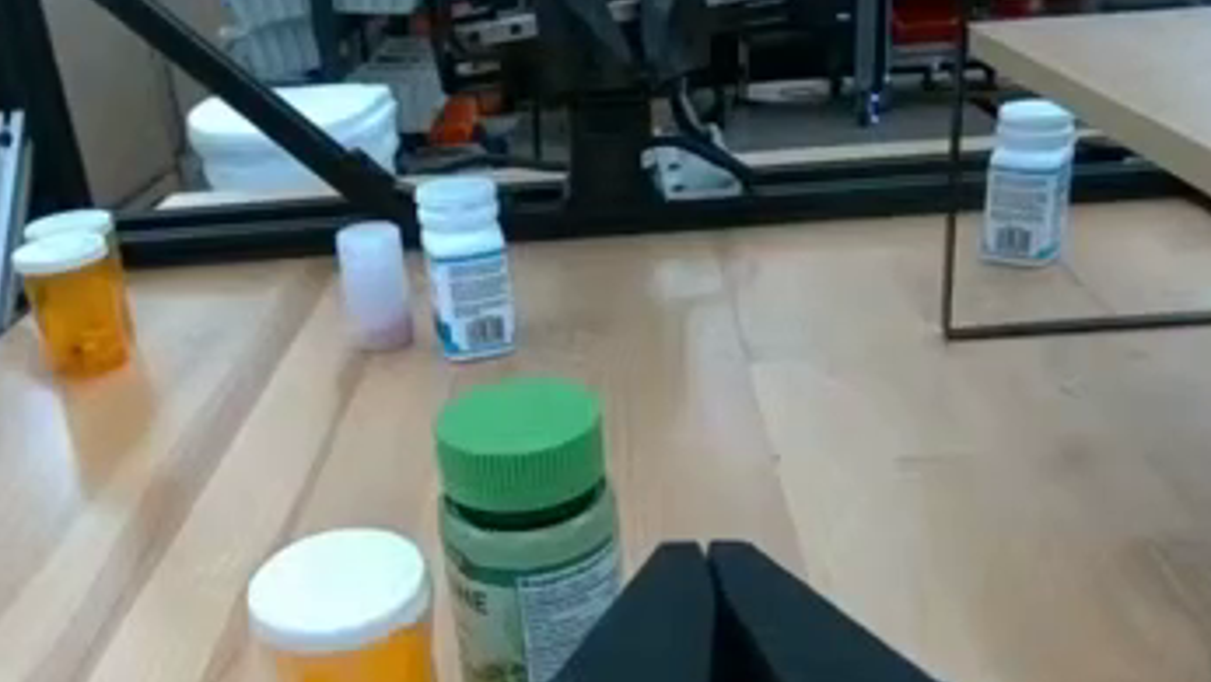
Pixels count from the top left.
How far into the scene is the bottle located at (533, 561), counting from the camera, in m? I'd say 0.274m.
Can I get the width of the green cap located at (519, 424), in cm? Just about 3.8cm.
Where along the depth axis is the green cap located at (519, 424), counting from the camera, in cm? Close to 27.6cm.
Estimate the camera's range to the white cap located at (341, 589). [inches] It's roughly 11.1in from the lens.
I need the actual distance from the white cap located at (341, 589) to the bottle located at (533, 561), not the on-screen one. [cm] Approximately 4.9cm.
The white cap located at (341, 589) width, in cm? It measures about 4.3cm.
